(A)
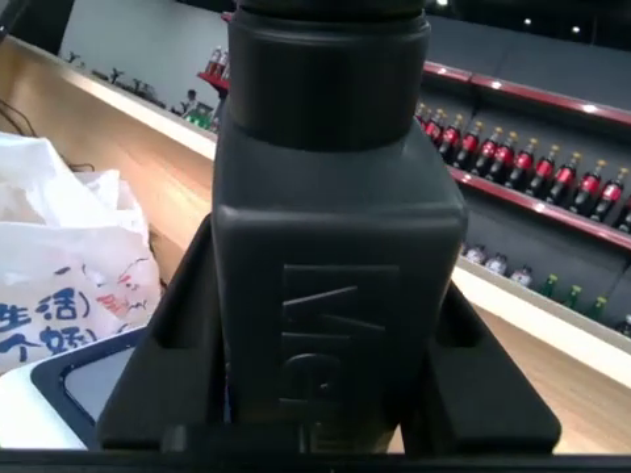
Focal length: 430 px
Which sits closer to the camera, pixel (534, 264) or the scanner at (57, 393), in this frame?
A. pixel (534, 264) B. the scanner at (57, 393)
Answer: B
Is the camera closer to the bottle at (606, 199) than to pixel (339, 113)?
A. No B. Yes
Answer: A
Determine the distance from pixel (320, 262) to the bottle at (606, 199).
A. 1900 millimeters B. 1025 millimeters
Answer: A
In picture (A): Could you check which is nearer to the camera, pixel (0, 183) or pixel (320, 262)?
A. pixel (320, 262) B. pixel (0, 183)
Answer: A
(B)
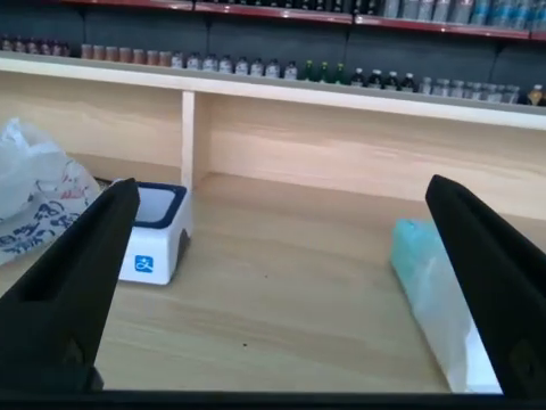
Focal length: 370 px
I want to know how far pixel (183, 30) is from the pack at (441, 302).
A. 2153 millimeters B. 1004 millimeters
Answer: A
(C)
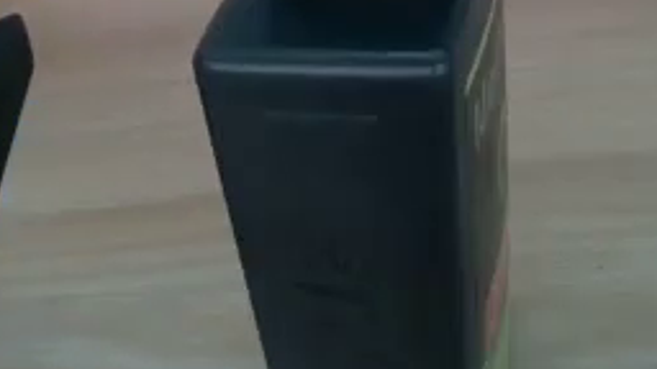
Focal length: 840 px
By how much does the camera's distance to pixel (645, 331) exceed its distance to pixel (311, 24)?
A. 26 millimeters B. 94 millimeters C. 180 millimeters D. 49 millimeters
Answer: B
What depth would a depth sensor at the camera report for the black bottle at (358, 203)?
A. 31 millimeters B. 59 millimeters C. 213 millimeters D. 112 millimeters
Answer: D
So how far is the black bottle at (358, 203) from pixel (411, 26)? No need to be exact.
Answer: 25 millimeters
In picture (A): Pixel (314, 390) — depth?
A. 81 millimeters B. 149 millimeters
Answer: A
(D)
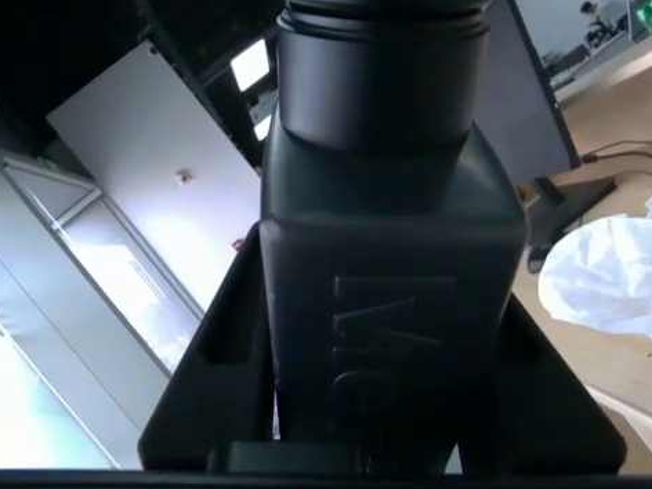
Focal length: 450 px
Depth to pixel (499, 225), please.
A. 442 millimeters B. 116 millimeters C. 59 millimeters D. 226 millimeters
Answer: C
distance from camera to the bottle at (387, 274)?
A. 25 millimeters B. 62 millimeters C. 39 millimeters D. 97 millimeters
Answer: B
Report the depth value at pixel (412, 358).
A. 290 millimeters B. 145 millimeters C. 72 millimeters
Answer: C
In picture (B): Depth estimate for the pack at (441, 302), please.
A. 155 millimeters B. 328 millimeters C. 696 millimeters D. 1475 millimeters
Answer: B
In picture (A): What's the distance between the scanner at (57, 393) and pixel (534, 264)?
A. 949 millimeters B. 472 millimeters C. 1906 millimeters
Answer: C
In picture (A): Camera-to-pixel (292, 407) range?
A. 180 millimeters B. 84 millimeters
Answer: B
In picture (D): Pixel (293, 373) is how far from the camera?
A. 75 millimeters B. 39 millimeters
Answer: A
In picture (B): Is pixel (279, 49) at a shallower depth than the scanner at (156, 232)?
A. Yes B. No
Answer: B
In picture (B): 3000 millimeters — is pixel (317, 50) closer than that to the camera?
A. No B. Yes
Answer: B
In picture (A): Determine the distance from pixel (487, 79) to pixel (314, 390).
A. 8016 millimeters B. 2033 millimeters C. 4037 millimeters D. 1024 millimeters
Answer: B
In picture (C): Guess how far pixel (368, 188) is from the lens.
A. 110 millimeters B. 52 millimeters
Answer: A
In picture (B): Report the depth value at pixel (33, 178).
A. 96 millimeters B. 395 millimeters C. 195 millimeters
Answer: B
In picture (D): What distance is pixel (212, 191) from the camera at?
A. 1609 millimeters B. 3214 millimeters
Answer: B
